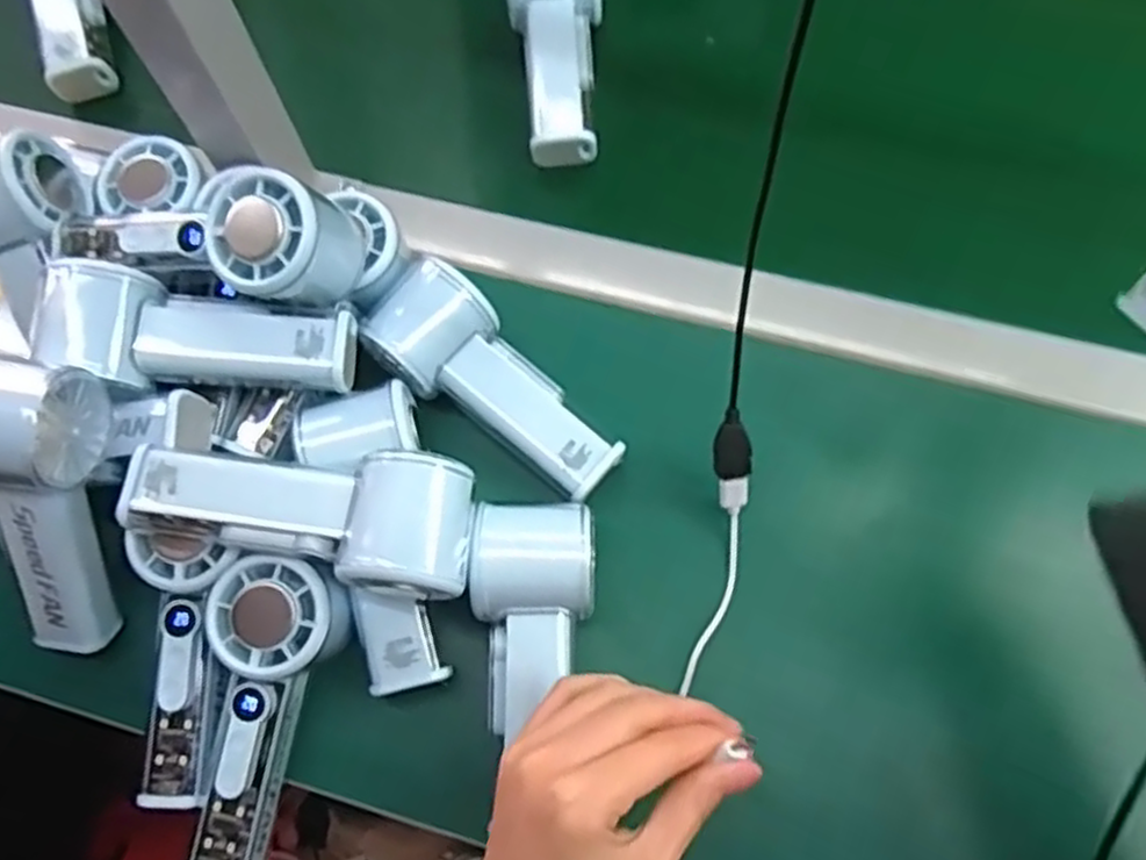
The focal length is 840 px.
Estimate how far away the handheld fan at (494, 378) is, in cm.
45.2
